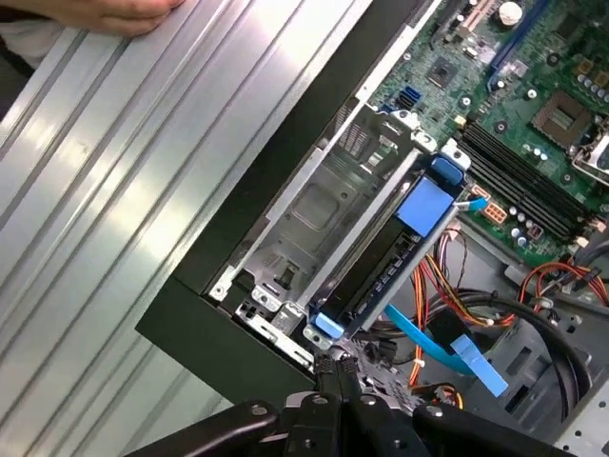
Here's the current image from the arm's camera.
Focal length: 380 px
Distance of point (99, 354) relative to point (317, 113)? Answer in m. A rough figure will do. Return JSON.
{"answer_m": 0.33}
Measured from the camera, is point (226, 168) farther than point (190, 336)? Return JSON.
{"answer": true}
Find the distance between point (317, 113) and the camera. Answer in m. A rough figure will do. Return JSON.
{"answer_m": 0.19}
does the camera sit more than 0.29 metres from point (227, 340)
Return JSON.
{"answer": false}
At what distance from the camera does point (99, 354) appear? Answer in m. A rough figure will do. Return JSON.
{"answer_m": 0.37}
